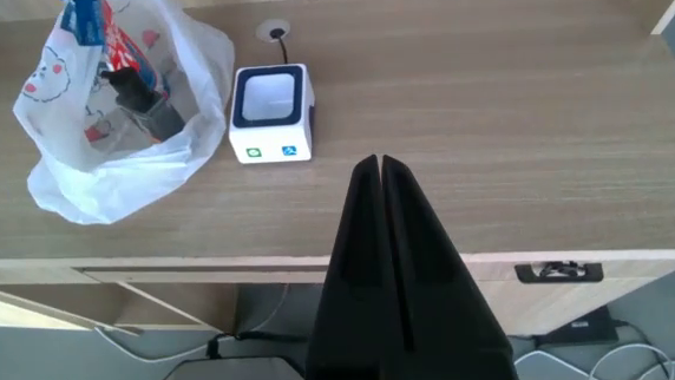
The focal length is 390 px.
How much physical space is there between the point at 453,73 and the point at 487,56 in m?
0.06

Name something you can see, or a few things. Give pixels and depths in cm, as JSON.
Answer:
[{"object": "bag", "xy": [99, 179], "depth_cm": 42.0}, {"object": "scanner", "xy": [272, 116], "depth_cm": 45.9}]

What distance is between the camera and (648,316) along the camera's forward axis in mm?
990

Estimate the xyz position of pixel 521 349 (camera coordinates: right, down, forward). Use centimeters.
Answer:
(49.9, 43.5, 103.2)

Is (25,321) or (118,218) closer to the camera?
(118,218)

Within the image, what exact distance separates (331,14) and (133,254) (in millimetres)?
467

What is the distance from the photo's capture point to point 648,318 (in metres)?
0.99

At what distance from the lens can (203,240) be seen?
44.2cm

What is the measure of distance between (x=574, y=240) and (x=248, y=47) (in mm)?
529

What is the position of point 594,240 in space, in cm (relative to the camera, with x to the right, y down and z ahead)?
(27.7, 5.4, 40.7)

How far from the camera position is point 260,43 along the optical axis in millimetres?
617

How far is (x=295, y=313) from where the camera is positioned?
1.07m

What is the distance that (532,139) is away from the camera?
47.4 cm

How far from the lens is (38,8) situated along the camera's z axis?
0.68 metres

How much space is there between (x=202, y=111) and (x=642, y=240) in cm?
53.6

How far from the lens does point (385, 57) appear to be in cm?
57.2

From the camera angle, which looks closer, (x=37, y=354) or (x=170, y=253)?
(x=170, y=253)

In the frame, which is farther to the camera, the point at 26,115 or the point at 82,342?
the point at 82,342
